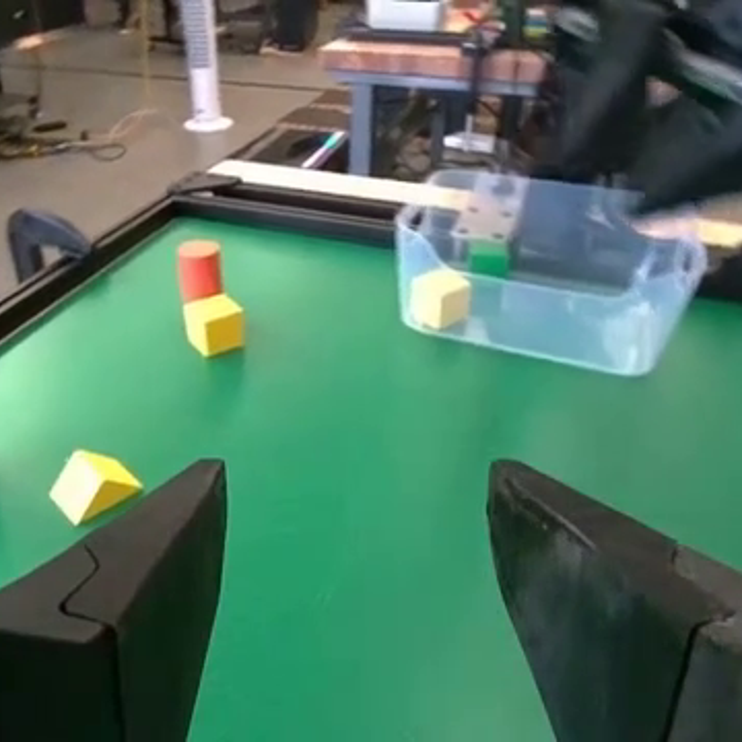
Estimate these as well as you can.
[request] If you counted objects on each side of the photo's vertical midline, which side's count, left or right, would leave out the yellow cube at (95, 485)?
A: right
B: left
[reply] A
[request] In this photo, which way should my eyes move to go from the yellow block at (437, 289) to the yellow cube at (95, 485), right or left?
A: left
B: right
[reply] A
